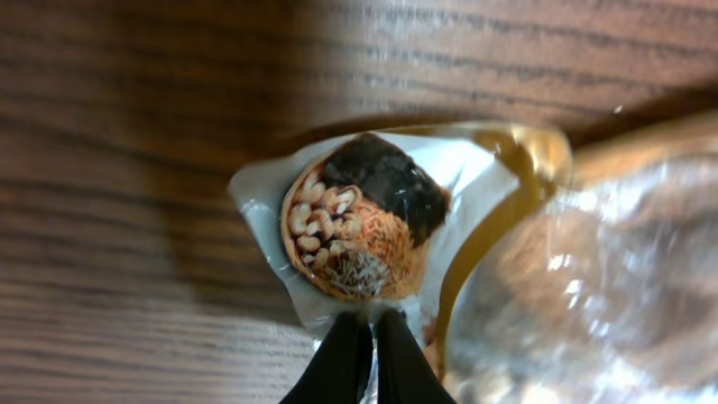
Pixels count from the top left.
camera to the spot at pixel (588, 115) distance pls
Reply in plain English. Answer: From the viewpoint of this photo, the spot at pixel (588, 115) is 84 millimeters away.
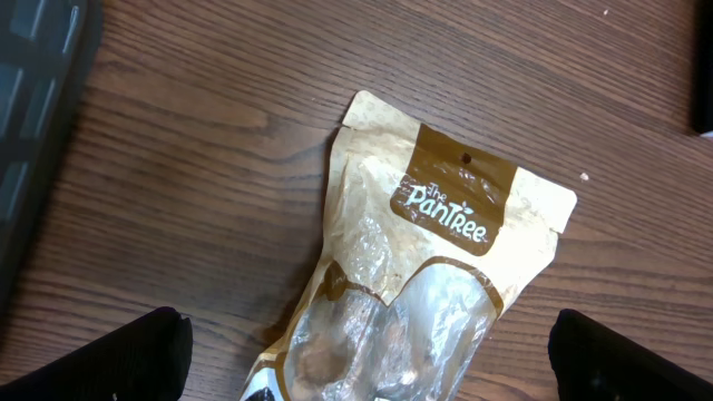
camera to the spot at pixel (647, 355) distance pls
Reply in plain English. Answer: From the viewpoint of this photo, the spot at pixel (647, 355) is 68 millimeters away.
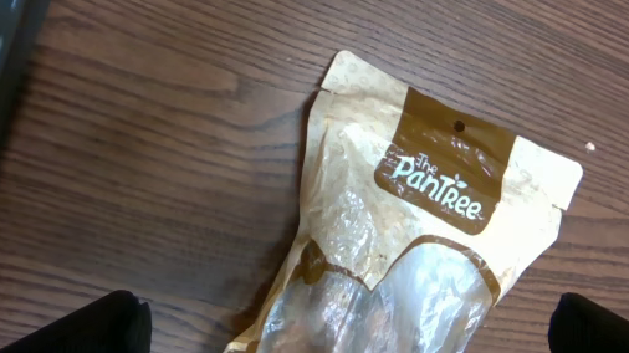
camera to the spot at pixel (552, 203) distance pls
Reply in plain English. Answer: From the viewpoint of this photo, the spot at pixel (552, 203) is 228 millimeters away.
